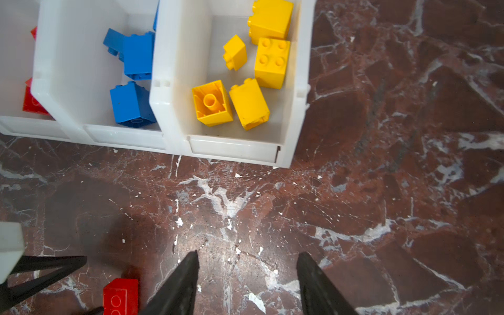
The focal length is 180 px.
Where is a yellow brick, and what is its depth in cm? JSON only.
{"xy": [252, 110], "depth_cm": 18.7}
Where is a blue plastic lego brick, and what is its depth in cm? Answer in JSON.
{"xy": [139, 44], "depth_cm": 18.7}
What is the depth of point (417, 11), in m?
0.20
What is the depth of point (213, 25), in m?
0.23
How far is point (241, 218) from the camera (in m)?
0.22
